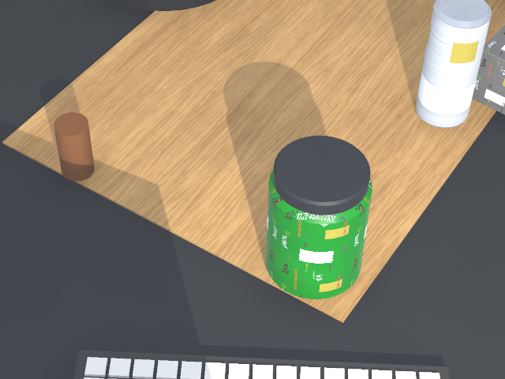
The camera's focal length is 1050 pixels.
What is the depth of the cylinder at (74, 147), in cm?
102.0
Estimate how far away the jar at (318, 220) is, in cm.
90.3
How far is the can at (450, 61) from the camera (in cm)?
99.2
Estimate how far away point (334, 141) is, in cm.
85.5
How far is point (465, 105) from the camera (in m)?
1.027
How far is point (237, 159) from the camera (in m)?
1.013
